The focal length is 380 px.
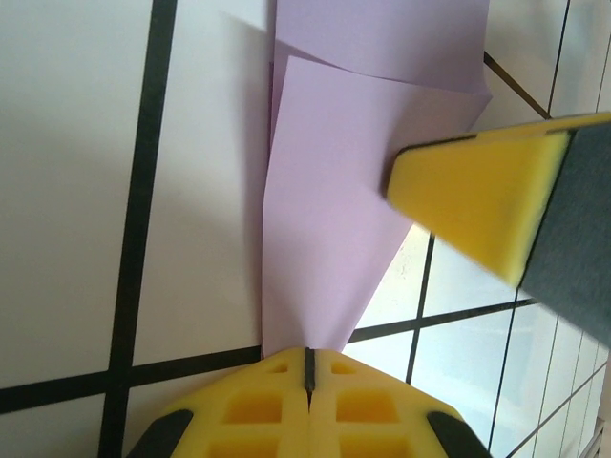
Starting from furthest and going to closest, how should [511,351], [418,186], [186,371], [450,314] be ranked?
1. [511,351]
2. [450,314]
3. [418,186]
4. [186,371]

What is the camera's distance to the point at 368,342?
0.115 metres

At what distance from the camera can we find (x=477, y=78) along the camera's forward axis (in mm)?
138

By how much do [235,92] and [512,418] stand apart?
0.252 m

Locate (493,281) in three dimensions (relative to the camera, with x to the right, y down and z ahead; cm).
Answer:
(8.8, 2.3, 17.5)

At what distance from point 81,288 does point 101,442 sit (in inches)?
1.11

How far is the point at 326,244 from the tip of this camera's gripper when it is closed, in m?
0.031

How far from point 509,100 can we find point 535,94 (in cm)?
3.2

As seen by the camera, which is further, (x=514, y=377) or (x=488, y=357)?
(x=514, y=377)

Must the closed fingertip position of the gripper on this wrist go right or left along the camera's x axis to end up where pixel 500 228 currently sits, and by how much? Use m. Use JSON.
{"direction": "right", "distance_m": 0.043}

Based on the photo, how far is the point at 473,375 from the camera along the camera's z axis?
17.6 cm

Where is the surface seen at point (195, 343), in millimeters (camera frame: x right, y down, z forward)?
(-22, 22, 75)

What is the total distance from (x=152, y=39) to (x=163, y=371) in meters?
0.059

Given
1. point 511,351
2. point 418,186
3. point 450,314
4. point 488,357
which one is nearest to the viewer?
point 418,186

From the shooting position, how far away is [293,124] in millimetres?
84

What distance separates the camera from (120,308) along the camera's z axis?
0.064 m

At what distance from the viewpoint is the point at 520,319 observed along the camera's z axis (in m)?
0.211

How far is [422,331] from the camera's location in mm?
137

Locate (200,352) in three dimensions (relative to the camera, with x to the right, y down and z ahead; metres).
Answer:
(-0.021, 0.024, 0.076)

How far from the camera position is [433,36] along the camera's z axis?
11.5cm

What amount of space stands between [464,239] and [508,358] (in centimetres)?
15.5

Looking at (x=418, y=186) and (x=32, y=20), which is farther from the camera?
(x=418, y=186)

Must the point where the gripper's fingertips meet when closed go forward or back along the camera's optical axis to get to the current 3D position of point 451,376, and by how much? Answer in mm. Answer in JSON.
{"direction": "forward", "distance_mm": 65}

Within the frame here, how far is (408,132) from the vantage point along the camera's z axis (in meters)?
0.112

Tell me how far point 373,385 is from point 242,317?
0.030m

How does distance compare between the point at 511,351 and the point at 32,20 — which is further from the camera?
the point at 511,351

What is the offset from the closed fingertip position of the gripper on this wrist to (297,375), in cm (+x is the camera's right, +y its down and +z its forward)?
(-0.3, -0.5, -1.7)
